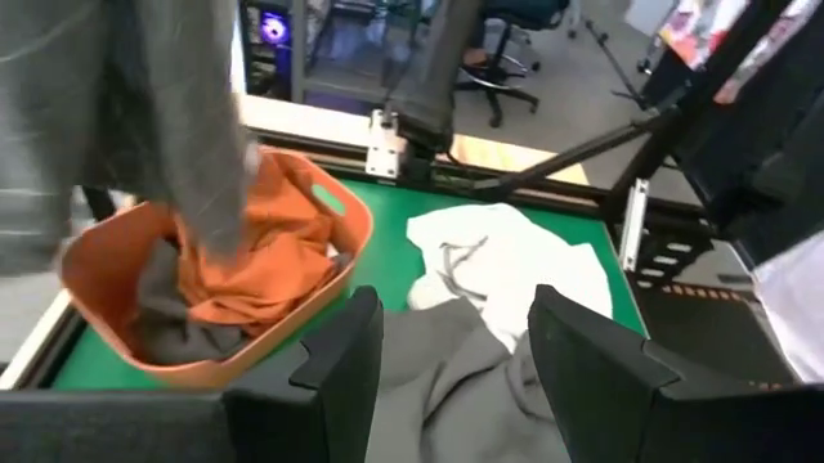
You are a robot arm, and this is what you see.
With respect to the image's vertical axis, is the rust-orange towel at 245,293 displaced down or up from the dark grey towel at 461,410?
up
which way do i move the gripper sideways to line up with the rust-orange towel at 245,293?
left
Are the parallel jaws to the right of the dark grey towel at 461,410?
no
